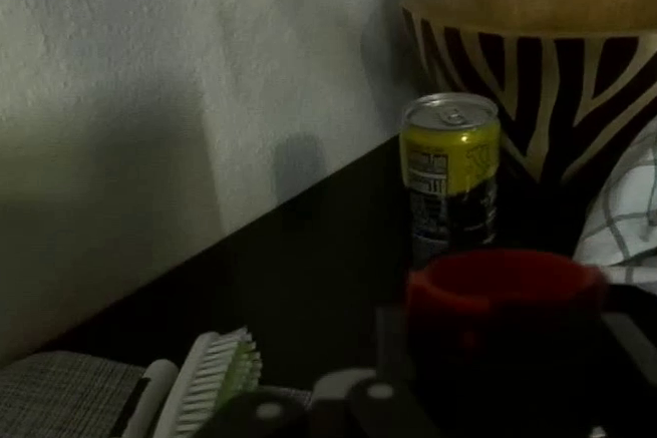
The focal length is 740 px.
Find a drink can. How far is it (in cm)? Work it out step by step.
Position in the image: (451, 166)
Opposite edges: (403, 182), (495, 175)
Span in pixels = √((495 − 403)² + (182 − 175)²) = 92 px
True span ≈ 5.3 cm
Depth = focal length × true span / span in pixels = 740 × 5.3 / 92 = 42.6 cm
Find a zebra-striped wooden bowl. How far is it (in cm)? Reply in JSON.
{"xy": [602, 95], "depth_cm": 53.6}
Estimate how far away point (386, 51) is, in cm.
73.1
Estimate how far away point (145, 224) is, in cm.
55.5
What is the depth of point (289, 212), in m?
0.656
